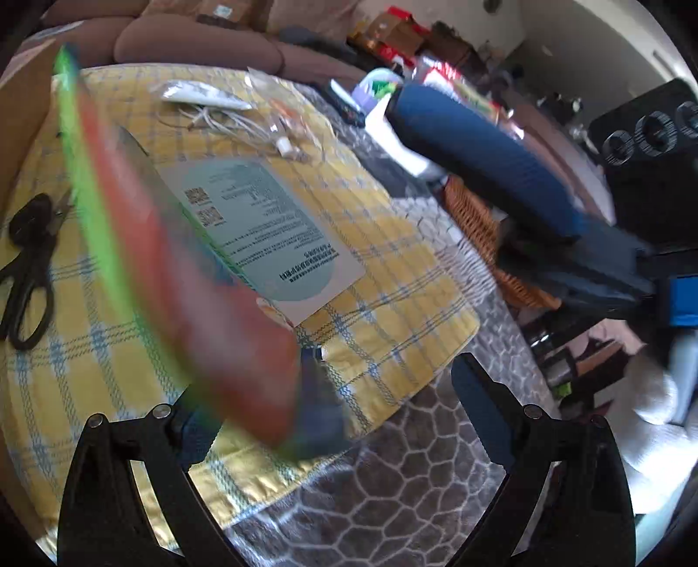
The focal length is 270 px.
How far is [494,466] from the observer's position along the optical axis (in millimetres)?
184

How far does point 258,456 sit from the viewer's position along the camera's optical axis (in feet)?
0.355

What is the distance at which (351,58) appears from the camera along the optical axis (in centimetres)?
99.1

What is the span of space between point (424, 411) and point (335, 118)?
1.569ft

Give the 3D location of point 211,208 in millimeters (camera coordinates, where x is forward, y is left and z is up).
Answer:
(176, 100, 54)

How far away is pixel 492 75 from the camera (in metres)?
2.006

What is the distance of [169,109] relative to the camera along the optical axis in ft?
0.674

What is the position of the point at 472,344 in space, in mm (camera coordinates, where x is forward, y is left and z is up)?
(266, -137, -69)

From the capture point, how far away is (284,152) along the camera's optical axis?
0.256 m

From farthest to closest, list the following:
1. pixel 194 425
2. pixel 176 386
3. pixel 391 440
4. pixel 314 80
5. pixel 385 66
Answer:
pixel 385 66 > pixel 314 80 > pixel 391 440 > pixel 176 386 > pixel 194 425

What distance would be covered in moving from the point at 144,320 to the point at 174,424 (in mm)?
78

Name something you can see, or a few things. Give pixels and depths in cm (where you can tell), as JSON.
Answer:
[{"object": "yellow checked cloth", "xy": [393, 271], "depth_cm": 25.6}, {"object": "pack", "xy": [175, 262]}, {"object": "wicker basket", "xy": [476, 218], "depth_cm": 36.0}, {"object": "teal panel", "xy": [262, 227], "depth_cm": 19.4}]

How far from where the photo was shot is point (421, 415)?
0.178 metres

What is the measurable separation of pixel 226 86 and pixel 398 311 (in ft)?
1.301

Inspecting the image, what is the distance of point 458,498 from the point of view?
148mm

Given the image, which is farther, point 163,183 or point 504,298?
point 504,298

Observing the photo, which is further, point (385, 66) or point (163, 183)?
point (385, 66)

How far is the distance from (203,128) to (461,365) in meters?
0.302
